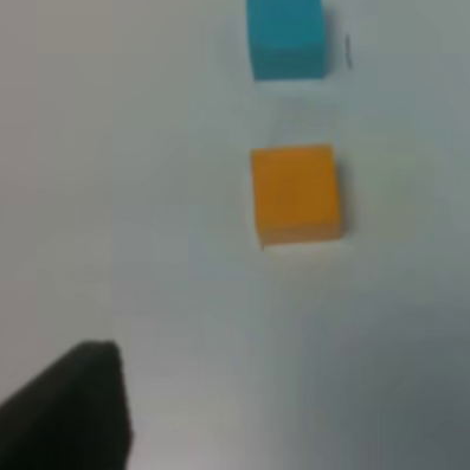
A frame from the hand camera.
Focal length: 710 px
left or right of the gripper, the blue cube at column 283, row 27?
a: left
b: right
a
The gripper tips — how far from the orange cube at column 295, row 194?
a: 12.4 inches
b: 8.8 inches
b
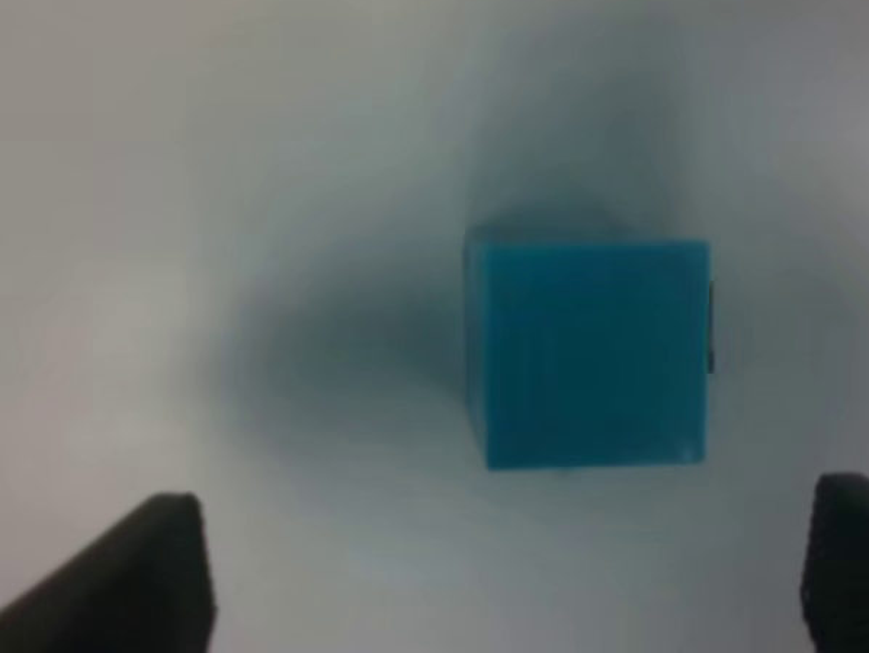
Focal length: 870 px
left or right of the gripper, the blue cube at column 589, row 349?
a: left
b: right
b
